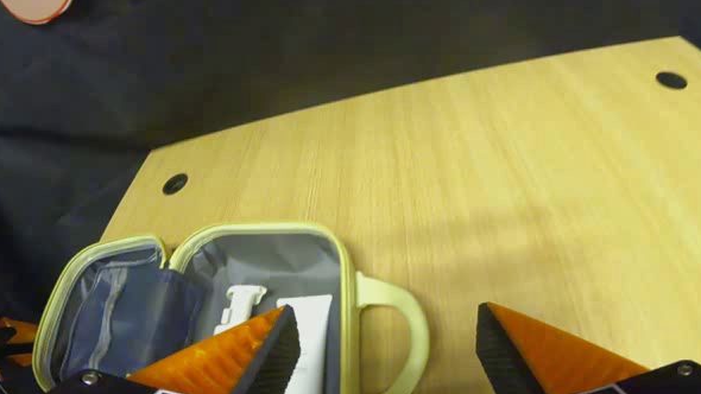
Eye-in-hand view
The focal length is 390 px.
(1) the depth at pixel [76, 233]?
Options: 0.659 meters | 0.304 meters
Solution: 0.659 meters
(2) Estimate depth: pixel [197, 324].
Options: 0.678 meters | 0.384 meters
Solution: 0.384 meters
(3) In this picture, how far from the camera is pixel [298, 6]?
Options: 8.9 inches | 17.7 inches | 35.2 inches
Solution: 17.7 inches
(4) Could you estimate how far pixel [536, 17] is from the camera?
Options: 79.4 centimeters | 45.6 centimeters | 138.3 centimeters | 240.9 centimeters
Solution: 45.6 centimeters
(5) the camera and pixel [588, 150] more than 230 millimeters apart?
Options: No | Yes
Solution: Yes
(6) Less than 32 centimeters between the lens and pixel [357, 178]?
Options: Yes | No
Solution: No
